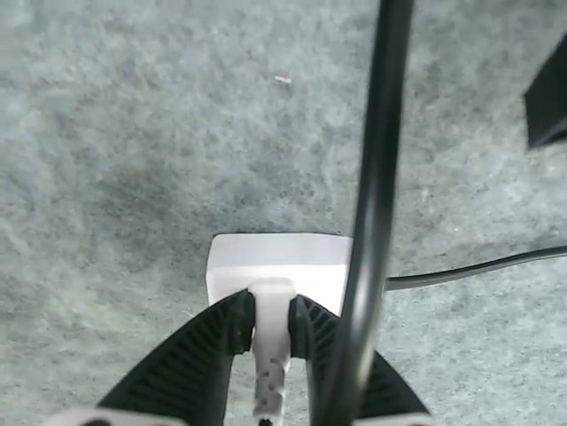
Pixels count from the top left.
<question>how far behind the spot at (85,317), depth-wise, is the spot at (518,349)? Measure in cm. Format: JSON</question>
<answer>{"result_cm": 2.6}</answer>
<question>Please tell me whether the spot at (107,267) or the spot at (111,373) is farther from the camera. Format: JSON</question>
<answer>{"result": "spot at (111,373)"}</answer>
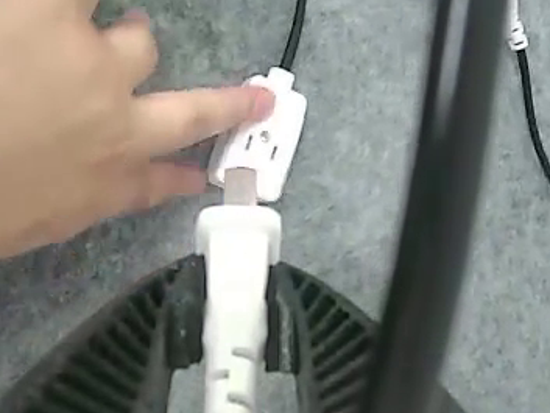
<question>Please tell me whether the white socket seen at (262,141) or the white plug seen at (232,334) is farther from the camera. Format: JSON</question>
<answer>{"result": "white socket"}</answer>
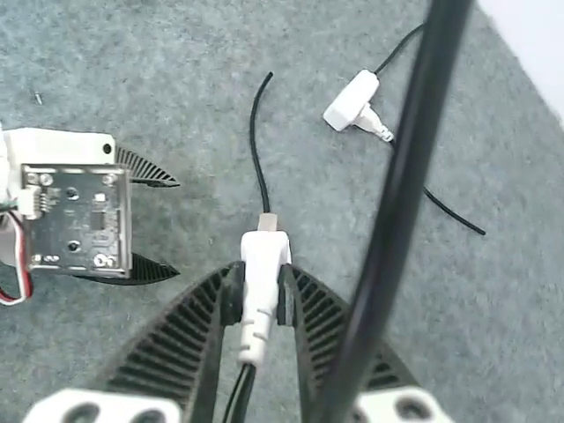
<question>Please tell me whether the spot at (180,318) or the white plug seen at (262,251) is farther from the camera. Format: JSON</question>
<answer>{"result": "white plug seen at (262,251)"}</answer>
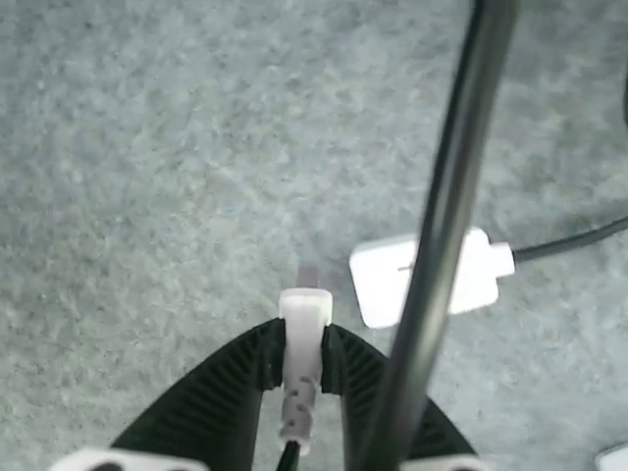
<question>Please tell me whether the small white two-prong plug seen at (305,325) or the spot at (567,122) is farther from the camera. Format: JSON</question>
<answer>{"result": "spot at (567,122)"}</answer>
